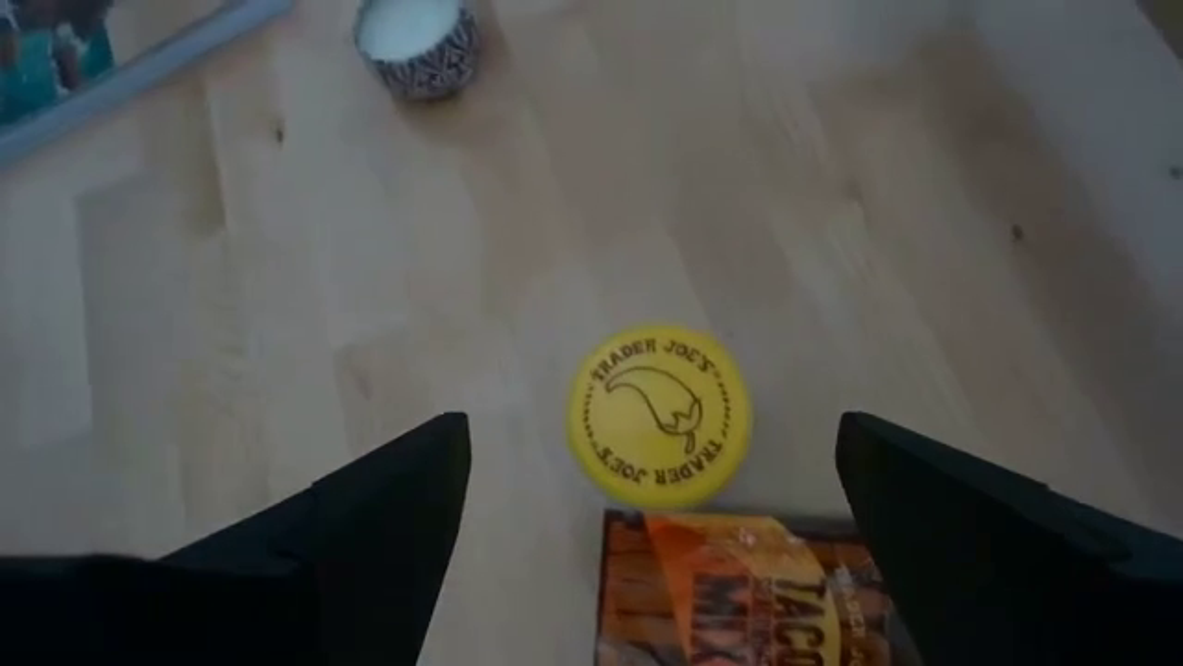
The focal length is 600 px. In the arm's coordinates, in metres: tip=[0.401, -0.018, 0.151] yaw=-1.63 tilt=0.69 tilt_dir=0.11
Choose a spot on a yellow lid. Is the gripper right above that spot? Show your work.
Yellow lid: pixel (658, 413)
Going straight down, the gripper lands at: (663, 463)
Error right in the image ~ -0.001 m
Error up in the image ~ 0.012 m
Image right, in the arm's axes = (cos(yaw), sin(yaw)) = (cos(-1.63), sin(-1.63)) = (-0.059, -0.998)
Image up, in the arm's axes = (-sin(yaw), cos(yaw)) = (0.998, -0.059)
Move = error right * image right + error up * image up = -0.001 * (-0.059, -0.998) + 0.012 * (0.998, -0.059) = (0.012, 0.000) m
Goal = tip + move = (0.401, -0.018) + (0.012, 0.000) = (0.413, -0.018) m
Distance to move = sqrt(0.012**2 + 0.000**2) = 0.012 m
Lined up (within 0.02 m)? 0.012 < 0.02, so yes
